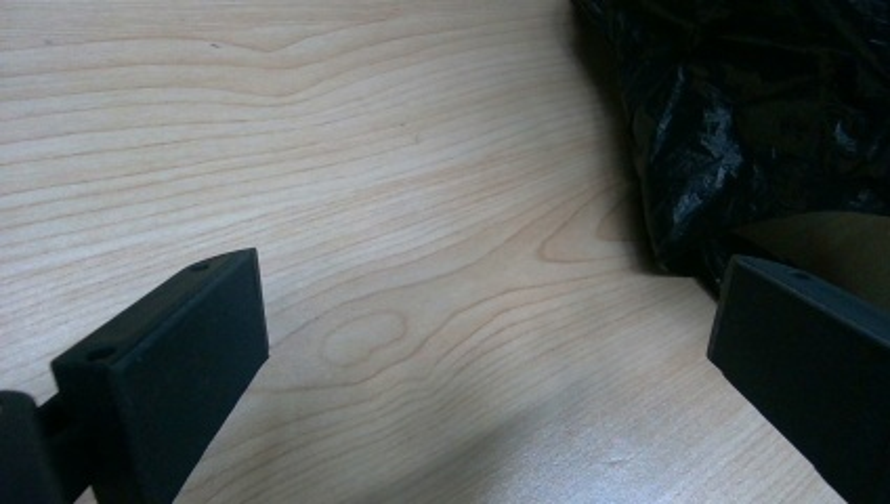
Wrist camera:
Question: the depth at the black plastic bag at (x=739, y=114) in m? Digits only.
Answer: 0.143

